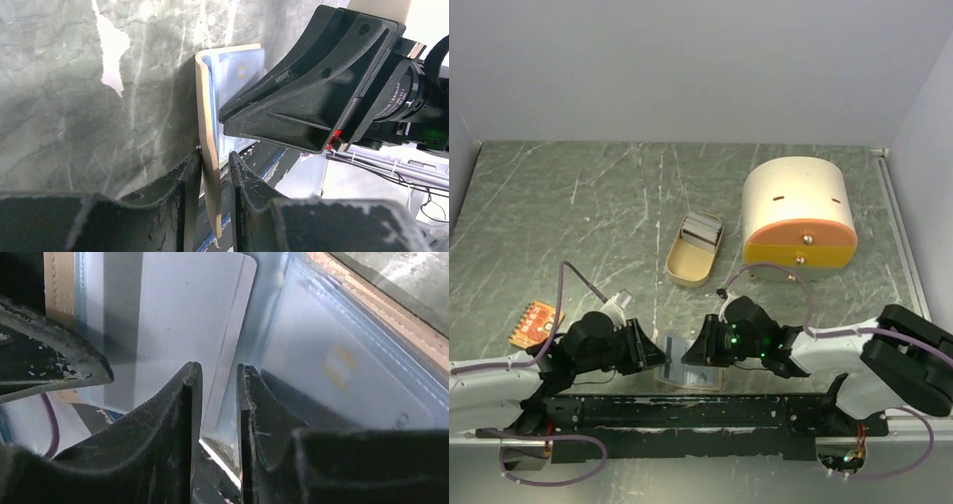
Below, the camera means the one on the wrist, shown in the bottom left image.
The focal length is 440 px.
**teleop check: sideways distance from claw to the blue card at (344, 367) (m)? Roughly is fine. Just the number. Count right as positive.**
0.04

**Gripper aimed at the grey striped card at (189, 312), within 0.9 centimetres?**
Nope

